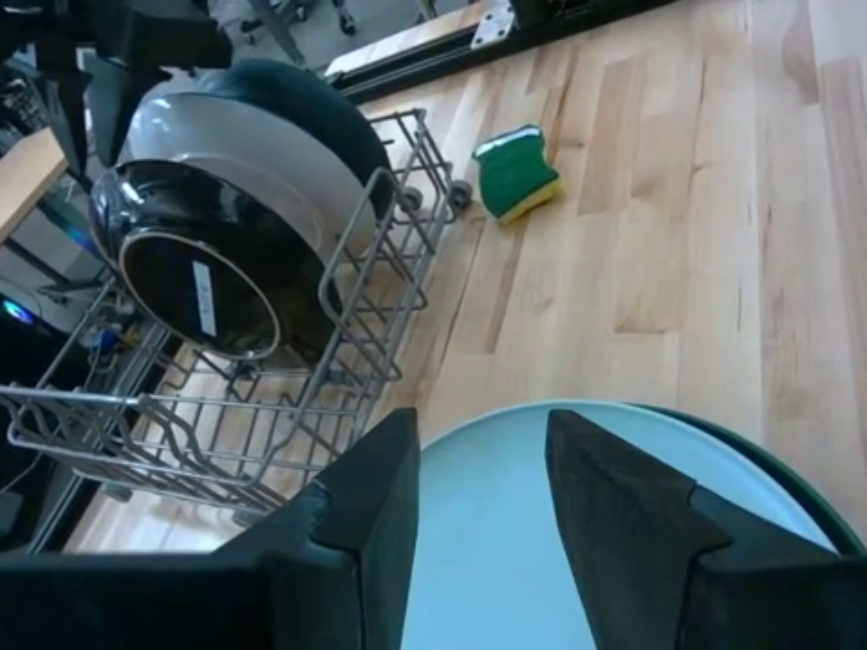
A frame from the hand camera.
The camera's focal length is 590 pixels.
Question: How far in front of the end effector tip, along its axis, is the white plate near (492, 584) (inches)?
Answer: About 6.0 inches

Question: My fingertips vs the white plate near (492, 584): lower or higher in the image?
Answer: Higher

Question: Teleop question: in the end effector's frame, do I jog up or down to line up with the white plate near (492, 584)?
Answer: Down

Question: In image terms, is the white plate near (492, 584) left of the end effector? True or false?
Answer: False

